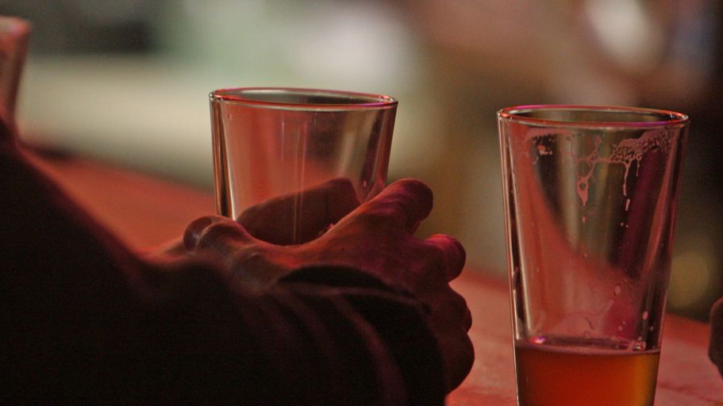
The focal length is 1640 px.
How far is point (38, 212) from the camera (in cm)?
63.8
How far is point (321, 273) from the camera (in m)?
0.729
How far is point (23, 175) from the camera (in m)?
0.643
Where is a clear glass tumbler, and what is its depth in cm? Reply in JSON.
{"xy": [590, 247], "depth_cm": 74.4}
